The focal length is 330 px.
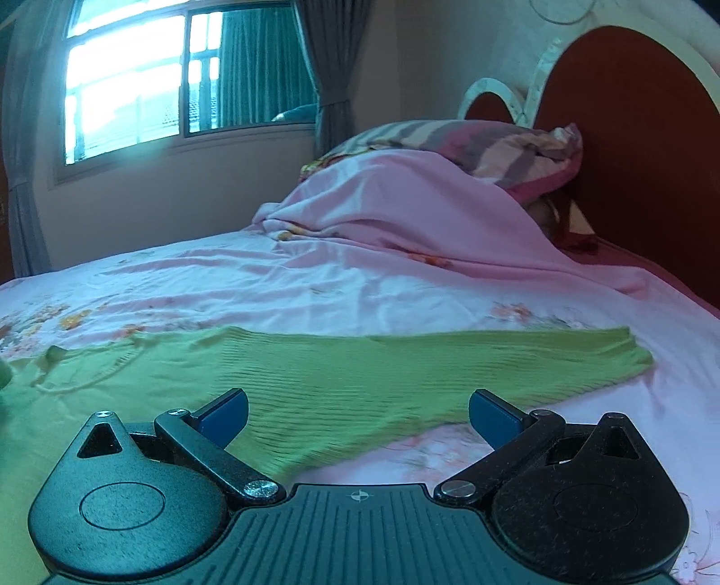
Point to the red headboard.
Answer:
(630,148)

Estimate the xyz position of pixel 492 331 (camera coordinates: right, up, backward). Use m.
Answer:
(0.145, -0.022, -0.341)

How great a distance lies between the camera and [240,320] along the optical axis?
38.9 cm

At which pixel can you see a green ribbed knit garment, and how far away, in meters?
(342,382), 0.274 meters

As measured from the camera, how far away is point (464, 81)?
1.06m

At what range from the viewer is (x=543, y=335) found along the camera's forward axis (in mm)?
325

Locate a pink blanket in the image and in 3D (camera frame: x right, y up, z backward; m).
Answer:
(405, 216), at (0.080, 0.159, -0.542)

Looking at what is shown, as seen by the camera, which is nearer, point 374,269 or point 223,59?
point 374,269

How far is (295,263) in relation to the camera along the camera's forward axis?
0.58 meters

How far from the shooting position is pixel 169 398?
0.25 metres

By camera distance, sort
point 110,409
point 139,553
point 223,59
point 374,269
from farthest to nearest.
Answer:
point 223,59
point 374,269
point 110,409
point 139,553

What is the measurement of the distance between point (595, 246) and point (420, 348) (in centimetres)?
61.7

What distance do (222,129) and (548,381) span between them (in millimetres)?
1773

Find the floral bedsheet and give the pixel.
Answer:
(315, 288)

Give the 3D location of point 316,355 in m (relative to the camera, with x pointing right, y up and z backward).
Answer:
(-0.038, -0.041, -0.311)

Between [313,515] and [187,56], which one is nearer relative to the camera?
[313,515]

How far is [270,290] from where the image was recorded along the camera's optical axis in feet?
1.55

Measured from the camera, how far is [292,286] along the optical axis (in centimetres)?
48.3

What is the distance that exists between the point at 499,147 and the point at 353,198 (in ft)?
1.01

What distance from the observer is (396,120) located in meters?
1.64

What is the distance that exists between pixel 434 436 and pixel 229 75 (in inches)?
91.03
